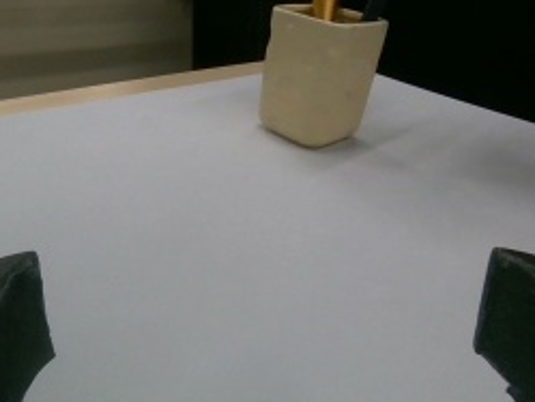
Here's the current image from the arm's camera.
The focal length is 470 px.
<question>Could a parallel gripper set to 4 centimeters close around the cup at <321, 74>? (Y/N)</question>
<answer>N</answer>
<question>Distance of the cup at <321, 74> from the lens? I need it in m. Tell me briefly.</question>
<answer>In this image, the depth of the cup at <321, 74> is roughly 0.388 meters.</answer>
